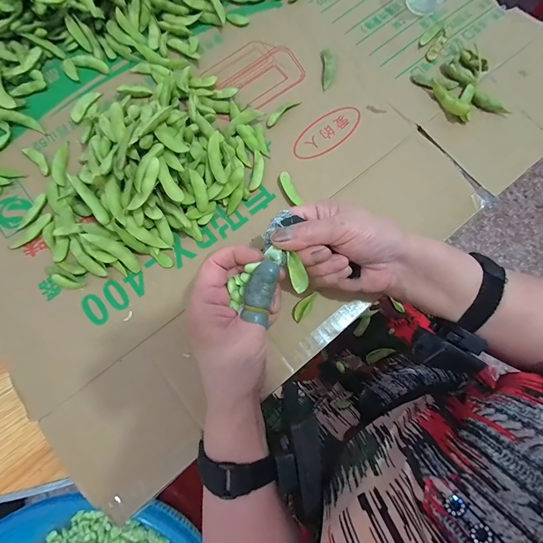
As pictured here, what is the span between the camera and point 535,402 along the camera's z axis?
8.52 inches

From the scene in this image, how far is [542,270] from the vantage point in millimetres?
1056

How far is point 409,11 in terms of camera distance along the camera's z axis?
397mm

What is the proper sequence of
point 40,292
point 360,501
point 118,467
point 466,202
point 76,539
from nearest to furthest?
point 360,501, point 118,467, point 40,292, point 466,202, point 76,539

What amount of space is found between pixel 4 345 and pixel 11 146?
0.223 metres

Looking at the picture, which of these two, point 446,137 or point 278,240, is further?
point 446,137

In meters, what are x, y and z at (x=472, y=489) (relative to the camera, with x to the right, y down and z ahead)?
(0.131, 0.142, 0.200)

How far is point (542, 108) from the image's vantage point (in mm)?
377

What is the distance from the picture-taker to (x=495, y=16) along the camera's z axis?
39.2cm

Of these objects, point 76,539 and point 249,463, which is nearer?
point 249,463

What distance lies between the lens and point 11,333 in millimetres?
294

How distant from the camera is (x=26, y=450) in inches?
11.16

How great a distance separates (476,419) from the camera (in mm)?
239

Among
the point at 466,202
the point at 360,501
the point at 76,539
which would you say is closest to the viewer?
the point at 360,501

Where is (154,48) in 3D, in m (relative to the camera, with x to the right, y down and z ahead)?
(-0.144, -0.275, 0.380)

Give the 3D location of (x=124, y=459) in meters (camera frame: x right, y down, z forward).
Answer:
(-0.133, 0.170, 0.278)

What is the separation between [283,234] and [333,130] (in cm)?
19.3

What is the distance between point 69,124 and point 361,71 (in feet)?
1.165

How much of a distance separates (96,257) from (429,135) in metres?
0.392

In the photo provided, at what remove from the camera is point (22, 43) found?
1.226 ft

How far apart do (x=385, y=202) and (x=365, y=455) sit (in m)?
0.280

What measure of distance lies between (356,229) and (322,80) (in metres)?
0.241
